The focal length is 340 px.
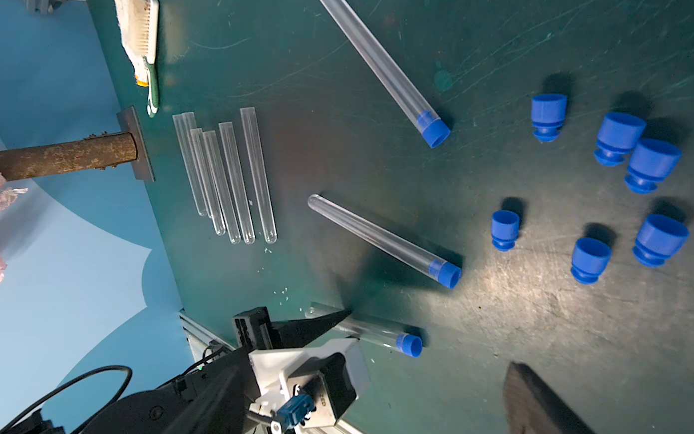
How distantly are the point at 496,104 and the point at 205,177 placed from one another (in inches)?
17.29

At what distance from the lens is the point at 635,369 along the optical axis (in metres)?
0.173

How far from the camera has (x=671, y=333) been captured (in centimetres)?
15.7

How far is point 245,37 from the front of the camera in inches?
13.51

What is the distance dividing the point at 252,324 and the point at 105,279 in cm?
68.3

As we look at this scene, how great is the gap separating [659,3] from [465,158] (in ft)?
0.355

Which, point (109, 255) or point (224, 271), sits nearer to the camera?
point (224, 271)

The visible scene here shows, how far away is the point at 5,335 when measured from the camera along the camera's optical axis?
0.697 metres

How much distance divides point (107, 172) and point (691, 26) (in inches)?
35.97

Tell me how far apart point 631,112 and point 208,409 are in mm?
195

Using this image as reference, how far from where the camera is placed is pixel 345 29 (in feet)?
0.786

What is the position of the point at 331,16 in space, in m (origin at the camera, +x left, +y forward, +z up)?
(0.011, 0.254, 0.146)

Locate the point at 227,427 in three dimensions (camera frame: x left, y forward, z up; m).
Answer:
(0.032, 0.096, -0.052)

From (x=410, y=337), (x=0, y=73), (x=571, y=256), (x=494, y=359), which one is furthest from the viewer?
(x=0, y=73)

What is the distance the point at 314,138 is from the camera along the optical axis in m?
0.310

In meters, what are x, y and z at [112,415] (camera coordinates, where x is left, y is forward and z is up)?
(0.129, 0.200, -0.101)

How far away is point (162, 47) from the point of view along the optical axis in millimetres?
504

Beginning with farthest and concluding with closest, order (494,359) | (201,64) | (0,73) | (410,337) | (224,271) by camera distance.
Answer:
(0,73)
(224,271)
(201,64)
(410,337)
(494,359)

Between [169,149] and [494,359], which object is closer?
[494,359]

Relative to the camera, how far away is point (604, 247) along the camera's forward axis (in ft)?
0.531

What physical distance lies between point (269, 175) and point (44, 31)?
0.680m

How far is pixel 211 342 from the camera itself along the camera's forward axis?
28.27 inches

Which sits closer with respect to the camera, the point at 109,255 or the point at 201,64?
the point at 201,64
